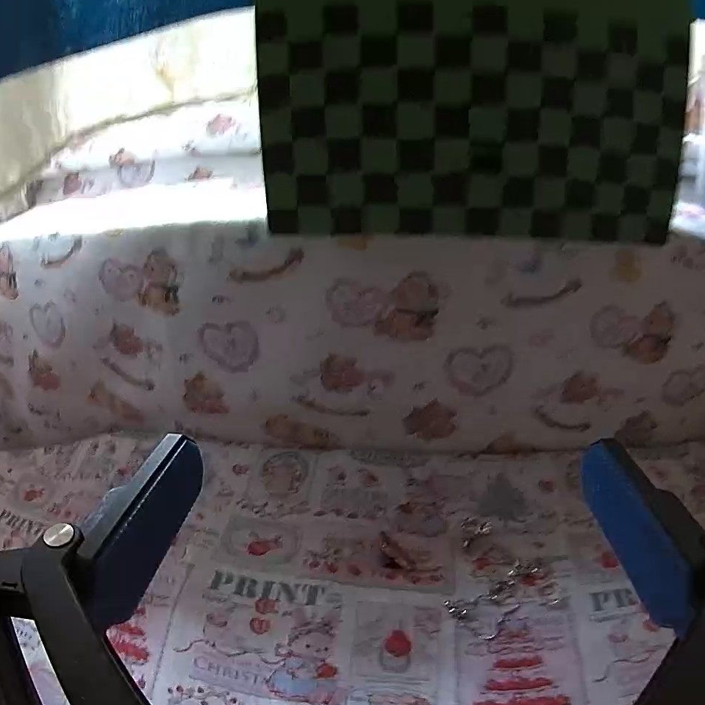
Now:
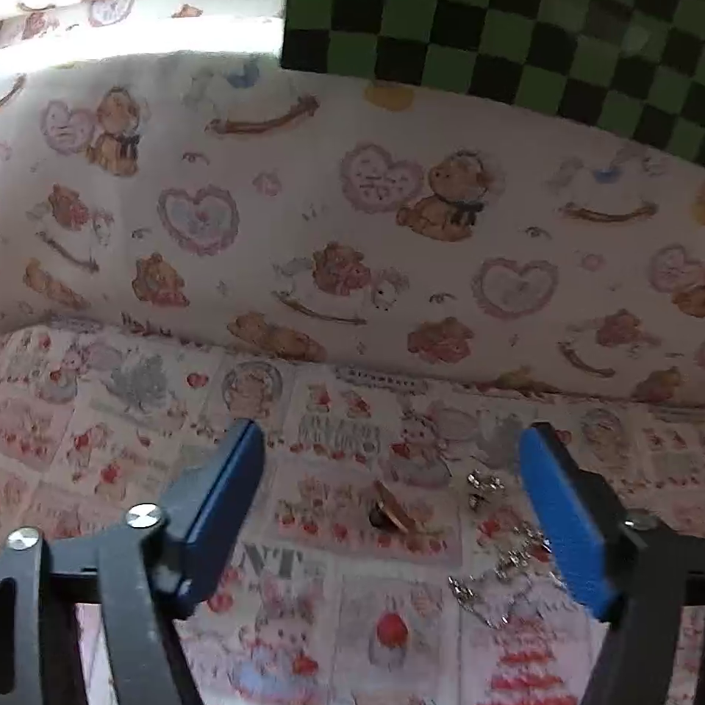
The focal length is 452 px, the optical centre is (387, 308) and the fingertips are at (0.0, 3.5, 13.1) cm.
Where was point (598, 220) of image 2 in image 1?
[534, 303]
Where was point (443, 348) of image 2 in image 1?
[434, 427]
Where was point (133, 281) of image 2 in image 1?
[183, 395]
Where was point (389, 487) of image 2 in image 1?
[393, 536]
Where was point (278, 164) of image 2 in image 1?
[281, 300]
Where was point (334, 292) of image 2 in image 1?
[338, 391]
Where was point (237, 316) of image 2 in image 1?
[267, 418]
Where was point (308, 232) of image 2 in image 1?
[311, 348]
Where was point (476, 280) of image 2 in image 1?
[445, 368]
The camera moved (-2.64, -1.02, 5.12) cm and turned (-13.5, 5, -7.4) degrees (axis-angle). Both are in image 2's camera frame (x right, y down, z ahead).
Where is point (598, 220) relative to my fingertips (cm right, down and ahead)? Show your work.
Same point in image 1: (534, 303)
Lens distortion: too large to triangulate
Depth ≈ 15.7 cm
Right of the camera ≈ 8.0 cm
Down from the camera ≈ -3.4 cm
From the fingertips = (right, down, depth) − fingertips = (8.0, -3.4, 15.7) − (0.0, 3.5, 13.1) = (8.0, -6.9, 2.6) cm
Between the fingers? no
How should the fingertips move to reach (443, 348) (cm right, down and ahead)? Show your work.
Same point in image 1: (434, 427)
Lens distortion: small
Corrected for the turn = (434, 427) rotated by (13.5, -5, 7.4) degrees = (385, 320)
Parallax in x = 385 − 443 = -58 px
Pixels from centre = 385 − 387 = -2 px
Depth = (focal length × move right − pixels from centre × move ahead) / parallax = (452 × (-2.64) − (-2) × 5.12) / (-58) = (-1193.28 − (-10.24)) / (-58) = -1183.04 / (-58) = 20.4 cm
Right of the camera = (x − centre x) × depth / focal length = (443 − 387) × 20.4 / 452 = 2.5 cm
Down from the camera = (y − centre y) × depth / focal length = (348 − 308) × 20.4 / 452 = 1.8 cm
From the fingertips = (right, down, depth) − fingertips = (2.5, 1.8, 20.4) − (0.0, 3.5, 13.1) = (2.5, -1.7, 7.3) cm
Between the fingers? no
